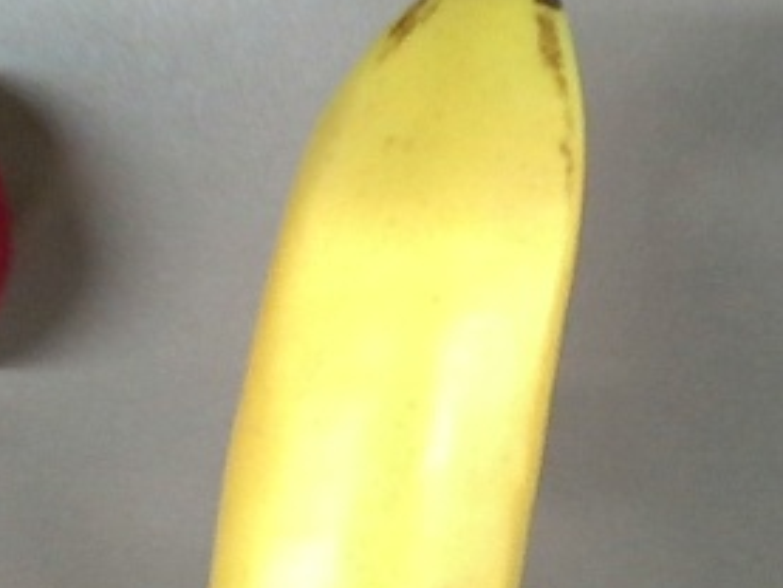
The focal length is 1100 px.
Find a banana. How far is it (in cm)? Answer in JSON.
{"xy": [408, 334], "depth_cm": 11.6}
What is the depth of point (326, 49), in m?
0.252
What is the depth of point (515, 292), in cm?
11.8
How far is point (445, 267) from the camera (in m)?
0.117
